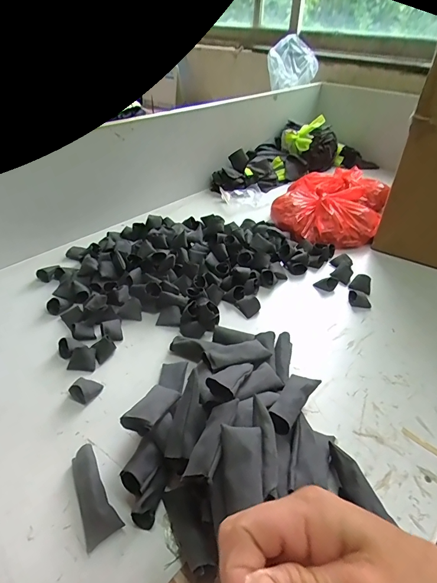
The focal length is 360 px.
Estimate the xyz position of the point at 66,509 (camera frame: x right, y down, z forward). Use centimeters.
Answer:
(-17.7, 25.3, 41.9)

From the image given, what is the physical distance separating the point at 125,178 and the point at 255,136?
17.92 inches

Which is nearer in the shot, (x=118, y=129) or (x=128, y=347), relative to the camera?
(x=128, y=347)

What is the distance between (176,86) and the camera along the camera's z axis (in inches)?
73.22

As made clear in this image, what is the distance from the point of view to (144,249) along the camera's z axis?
2.495 ft

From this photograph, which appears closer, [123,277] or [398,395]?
[398,395]

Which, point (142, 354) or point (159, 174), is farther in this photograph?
point (159, 174)

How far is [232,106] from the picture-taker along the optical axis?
1.124 metres

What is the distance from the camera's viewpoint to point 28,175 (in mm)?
1014

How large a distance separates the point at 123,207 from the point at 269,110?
596 millimetres

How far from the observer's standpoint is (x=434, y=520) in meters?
0.420

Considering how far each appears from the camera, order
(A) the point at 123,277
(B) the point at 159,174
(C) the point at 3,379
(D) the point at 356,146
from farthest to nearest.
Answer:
(D) the point at 356,146 → (B) the point at 159,174 → (A) the point at 123,277 → (C) the point at 3,379

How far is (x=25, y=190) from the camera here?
3.318 ft

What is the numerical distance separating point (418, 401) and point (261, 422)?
298 mm

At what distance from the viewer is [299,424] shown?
0.449m

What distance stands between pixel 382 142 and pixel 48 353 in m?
1.172

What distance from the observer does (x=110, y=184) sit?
44.70 inches

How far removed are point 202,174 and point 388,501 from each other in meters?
1.017

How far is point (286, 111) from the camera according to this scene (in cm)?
127.3

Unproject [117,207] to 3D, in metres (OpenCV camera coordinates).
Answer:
(-0.325, -0.270, 1.164)

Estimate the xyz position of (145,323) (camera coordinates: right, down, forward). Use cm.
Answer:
(-13.5, 6.0, 66.7)

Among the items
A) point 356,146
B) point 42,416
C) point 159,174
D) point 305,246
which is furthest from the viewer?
point 356,146

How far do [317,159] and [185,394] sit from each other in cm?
100.7
